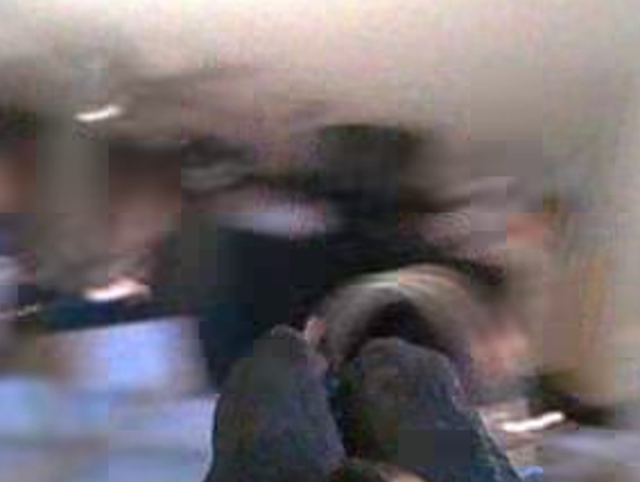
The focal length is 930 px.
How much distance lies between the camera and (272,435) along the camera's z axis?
7.2cm

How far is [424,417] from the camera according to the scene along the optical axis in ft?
0.253

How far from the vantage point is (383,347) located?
9.4 centimetres

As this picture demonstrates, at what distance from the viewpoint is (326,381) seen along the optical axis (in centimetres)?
8.8

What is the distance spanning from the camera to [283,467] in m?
0.068
